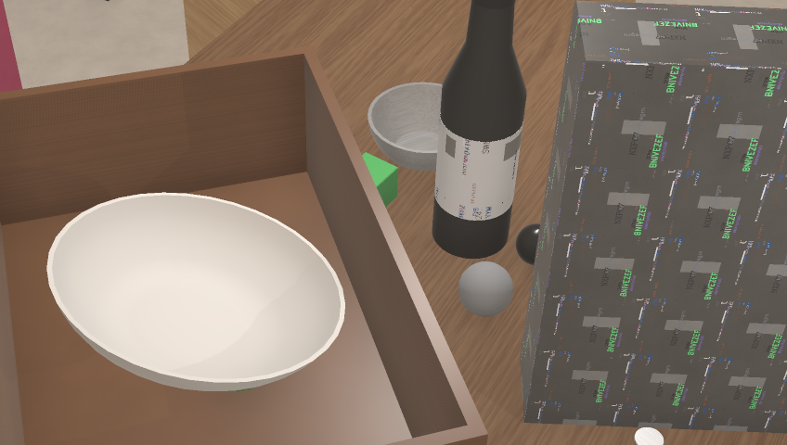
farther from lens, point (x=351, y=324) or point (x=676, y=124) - point (x=351, y=324)
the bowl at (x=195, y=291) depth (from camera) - 780mm
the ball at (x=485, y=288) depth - 847mm
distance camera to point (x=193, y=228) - 802mm
